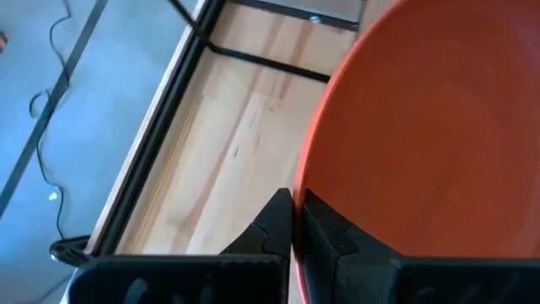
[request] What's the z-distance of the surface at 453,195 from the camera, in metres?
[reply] 0.136
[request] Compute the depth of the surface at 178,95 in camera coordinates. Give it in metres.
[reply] 0.387
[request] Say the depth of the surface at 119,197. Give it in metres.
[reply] 0.369
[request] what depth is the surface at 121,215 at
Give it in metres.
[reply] 0.367
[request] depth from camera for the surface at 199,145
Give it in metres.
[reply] 0.376
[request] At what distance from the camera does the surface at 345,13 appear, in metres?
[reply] 0.212
